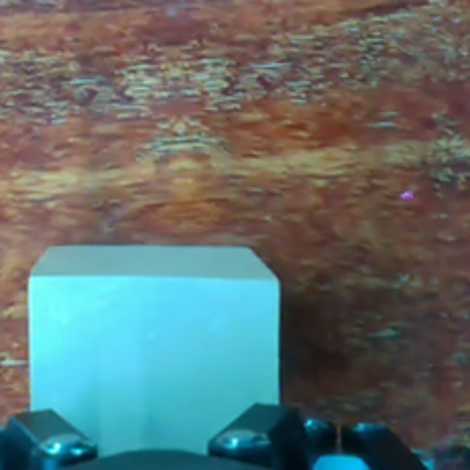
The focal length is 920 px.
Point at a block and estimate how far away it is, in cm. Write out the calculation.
Location: (153, 316)
Edges: (29, 350), (277, 350)
Span in pixels = 277 - 29 = 248 px
True span: about 4.8 cm
Depth = focal length * true span / span in pixels = 920 * 4.8 / 248 = 17.8 cm
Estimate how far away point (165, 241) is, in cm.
27.1
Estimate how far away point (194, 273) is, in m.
0.184
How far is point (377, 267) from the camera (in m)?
0.271
